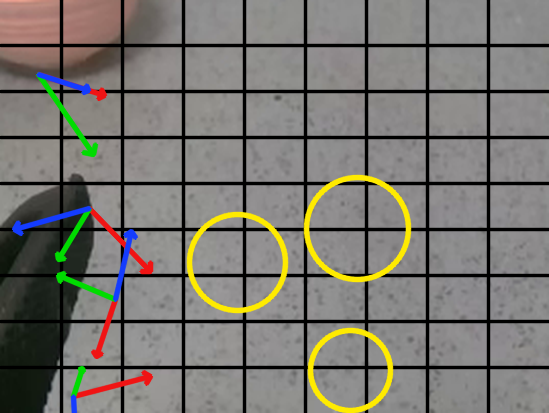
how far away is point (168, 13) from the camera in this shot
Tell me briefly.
The camera is separated from point (168, 13) by 22.4 inches.
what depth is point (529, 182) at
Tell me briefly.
Relative to the camera, point (529, 182) sits at a depth of 16.4 inches.
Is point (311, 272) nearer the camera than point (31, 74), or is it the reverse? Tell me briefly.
In the comparison between point (311, 272) and point (31, 74), the closer to the camera is point (311, 272).
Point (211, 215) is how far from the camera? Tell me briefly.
Measured from the camera, point (211, 215) is 15.1 inches away.
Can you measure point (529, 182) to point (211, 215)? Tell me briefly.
Point (529, 182) and point (211, 215) are 7.9 inches apart.
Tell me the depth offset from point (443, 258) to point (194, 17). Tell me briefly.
Relative to point (443, 258), point (194, 17) is further back by 7.9 inches.
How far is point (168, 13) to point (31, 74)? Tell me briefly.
The actual distance between point (168, 13) and point (31, 74) is close to 5.3 inches.
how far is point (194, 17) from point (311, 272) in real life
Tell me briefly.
The straight-line distance between point (311, 272) and point (194, 17) is 11.8 inches.
